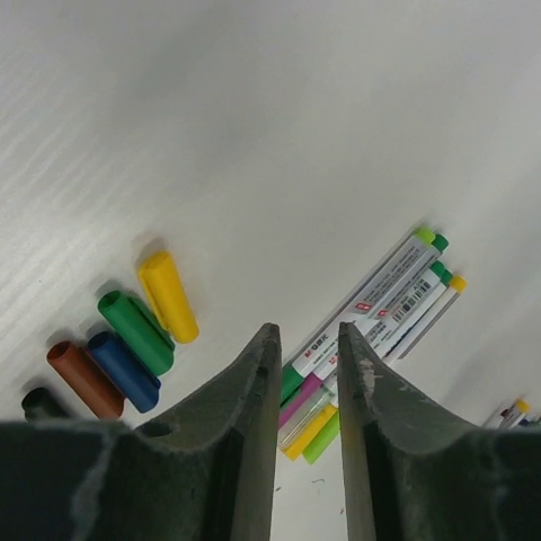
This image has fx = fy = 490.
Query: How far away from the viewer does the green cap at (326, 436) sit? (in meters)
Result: about 0.28 meters
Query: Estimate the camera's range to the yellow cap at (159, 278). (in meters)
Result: about 0.19 meters
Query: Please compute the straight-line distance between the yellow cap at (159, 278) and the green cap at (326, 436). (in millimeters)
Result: about 147 millimeters
